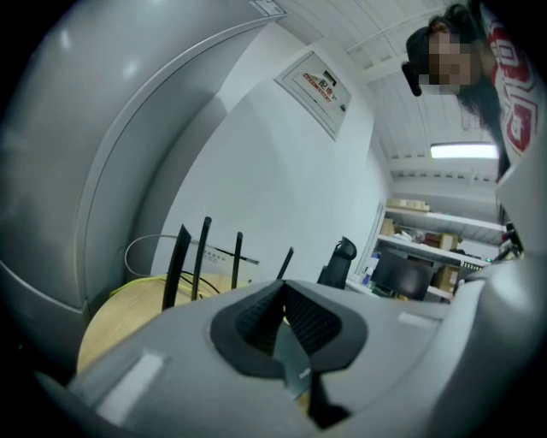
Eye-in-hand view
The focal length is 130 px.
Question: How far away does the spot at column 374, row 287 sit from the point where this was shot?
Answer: Maybe 104.9 centimetres.

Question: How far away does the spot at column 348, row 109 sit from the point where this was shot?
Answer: Maybe 63.9 centimetres.

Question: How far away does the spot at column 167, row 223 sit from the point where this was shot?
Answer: Maybe 34.0 centimetres.

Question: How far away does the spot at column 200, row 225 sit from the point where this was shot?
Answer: Maybe 39.0 centimetres.

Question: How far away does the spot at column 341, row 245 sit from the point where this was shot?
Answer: Maybe 89.7 centimetres.

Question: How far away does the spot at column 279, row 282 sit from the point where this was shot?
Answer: Maybe 10.0 centimetres.

